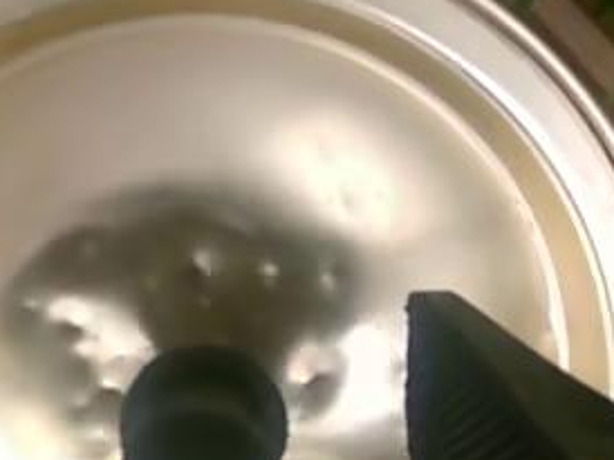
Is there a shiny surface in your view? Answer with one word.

Yes

So how far away from us is the lid at pixel (205,135) in this picture? Use m. Roughly is fine. Reply in plain English.

Somewhere near 0.15 meters.

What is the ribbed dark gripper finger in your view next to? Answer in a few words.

a dark rounded knob

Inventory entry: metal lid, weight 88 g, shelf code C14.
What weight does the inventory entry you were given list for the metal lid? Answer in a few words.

88 g

distance camera the black knob at pixel (198,452)
Use m. Roughly is fine. Reply in plain English.

0.13 meters or so.

Distance of the spot at pixel (34,254) from the lens? Use m. Roughly is fine. Reply in plain English.

The camera is 0.15 meters from the spot at pixel (34,254).

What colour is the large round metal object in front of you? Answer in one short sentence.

The large round metal object is silver.

what depth is the spot at pixel (108,126) at
Use m. Roughly is fine. Reply in plain English.

It's roughly 0.14 meters from the lens.

